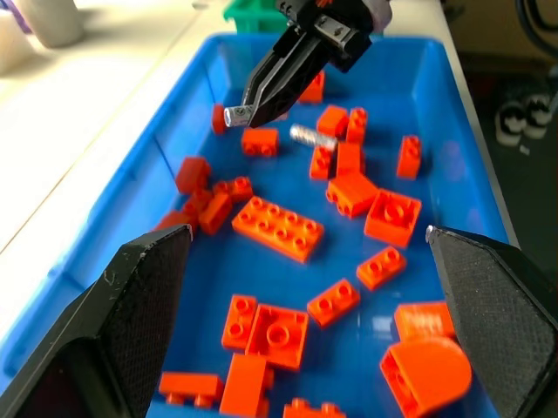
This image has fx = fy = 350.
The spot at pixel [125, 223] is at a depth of 0.210 m.
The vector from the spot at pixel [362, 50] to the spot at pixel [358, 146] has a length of 0.086 m.
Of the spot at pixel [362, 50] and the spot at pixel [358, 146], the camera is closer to the spot at pixel [362, 50].
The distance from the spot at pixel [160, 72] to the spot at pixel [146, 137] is 0.222 m.
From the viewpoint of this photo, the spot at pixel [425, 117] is 0.301 m away.
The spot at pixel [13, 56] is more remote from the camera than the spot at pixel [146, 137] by 0.201 m.
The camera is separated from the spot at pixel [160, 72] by 0.411 m.
